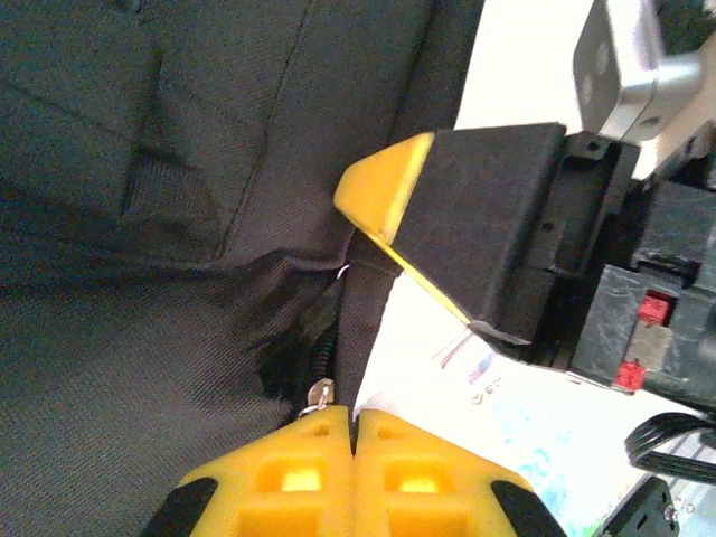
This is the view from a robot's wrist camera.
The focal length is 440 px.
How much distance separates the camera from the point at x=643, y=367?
Depth: 3.5 inches.
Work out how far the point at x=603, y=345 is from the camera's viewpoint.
Its depth is about 3.5 inches.
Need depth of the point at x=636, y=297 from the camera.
The depth is 3.5 inches.
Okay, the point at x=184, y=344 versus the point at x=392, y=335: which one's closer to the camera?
The point at x=184, y=344, I think.
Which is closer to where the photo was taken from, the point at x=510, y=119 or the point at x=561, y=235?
The point at x=561, y=235, by the look of it.
